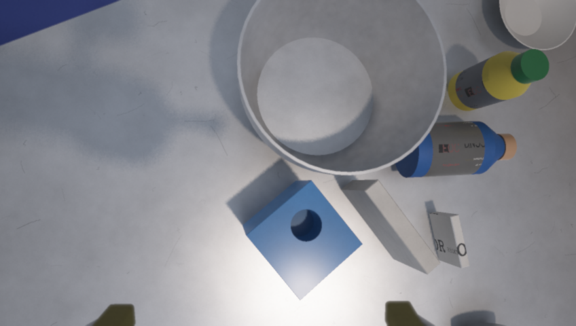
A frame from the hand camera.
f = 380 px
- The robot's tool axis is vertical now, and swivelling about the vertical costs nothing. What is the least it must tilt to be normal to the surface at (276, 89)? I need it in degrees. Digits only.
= 0
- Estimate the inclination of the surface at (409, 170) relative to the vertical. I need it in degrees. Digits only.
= 0
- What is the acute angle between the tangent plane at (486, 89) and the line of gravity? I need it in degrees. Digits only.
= 0
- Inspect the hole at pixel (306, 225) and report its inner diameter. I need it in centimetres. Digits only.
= 2.9
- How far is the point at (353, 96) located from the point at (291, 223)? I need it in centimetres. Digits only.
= 16.1
